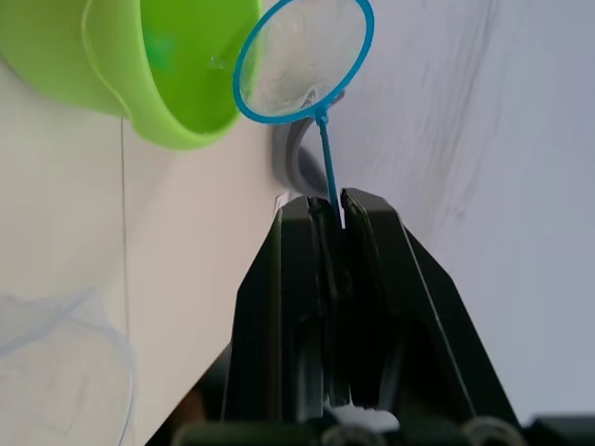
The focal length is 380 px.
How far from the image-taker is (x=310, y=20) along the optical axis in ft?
0.562

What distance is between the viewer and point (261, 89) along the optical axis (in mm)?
175

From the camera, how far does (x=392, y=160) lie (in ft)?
2.180

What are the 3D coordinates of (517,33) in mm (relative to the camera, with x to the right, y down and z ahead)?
(312, -268, 517)

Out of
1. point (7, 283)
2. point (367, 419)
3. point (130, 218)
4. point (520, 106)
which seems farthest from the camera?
point (520, 106)

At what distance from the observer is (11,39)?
0.541 ft

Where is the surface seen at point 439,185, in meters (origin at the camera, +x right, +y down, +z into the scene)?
(0.252, -0.066, 0.658)

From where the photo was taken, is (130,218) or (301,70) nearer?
(301,70)

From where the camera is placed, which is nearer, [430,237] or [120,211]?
[120,211]

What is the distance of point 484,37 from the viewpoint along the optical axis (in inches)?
22.32

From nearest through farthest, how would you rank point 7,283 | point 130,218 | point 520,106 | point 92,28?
point 92,28 → point 7,283 → point 130,218 → point 520,106

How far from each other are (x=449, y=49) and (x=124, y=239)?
559 mm

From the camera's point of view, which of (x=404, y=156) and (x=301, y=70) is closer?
(x=301, y=70)

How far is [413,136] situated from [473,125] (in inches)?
3.81

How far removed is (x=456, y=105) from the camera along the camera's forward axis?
1.994 feet

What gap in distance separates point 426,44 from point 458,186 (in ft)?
0.799

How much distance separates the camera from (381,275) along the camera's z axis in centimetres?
6.0

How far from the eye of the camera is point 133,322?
315 millimetres

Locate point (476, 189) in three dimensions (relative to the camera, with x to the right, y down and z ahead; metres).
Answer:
(0.297, -0.056, 0.616)

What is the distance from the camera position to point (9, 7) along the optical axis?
0.155m

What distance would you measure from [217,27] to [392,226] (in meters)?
0.201

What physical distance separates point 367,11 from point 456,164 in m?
0.535

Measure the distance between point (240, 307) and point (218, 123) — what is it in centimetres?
17.4
